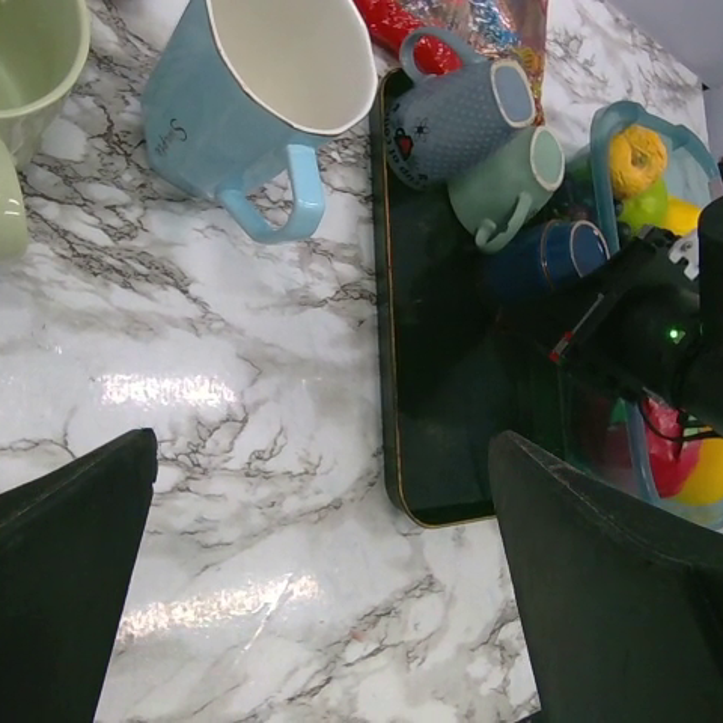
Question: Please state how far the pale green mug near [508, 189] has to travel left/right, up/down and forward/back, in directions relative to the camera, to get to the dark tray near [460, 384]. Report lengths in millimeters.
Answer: Left by 34 mm, down by 143 mm, forward by 6 mm

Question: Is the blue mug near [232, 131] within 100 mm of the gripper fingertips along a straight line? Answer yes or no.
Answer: No

